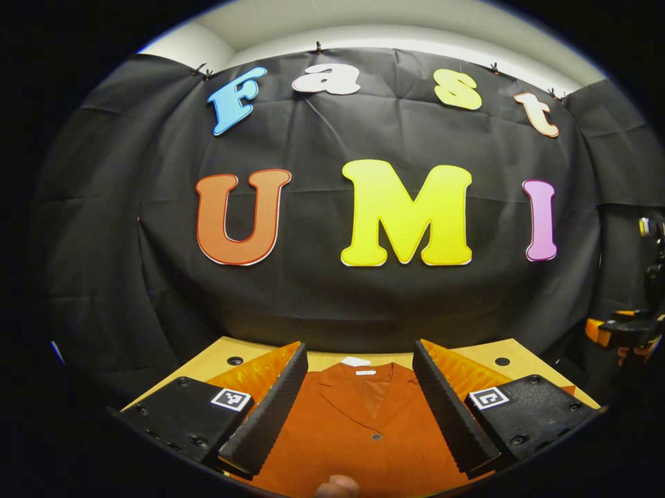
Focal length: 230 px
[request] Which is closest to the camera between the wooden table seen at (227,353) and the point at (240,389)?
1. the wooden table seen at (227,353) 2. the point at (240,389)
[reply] 2.
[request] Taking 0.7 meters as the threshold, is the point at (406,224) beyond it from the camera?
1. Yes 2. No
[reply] 2.
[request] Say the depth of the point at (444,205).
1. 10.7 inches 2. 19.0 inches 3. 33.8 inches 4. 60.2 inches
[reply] 2.
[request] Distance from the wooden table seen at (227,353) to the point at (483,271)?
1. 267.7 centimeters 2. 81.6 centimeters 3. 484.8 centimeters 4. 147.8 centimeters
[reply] 2.
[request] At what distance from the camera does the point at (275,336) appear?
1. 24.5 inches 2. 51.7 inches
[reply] 1.
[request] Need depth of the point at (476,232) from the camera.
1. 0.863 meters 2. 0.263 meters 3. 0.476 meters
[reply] 3.
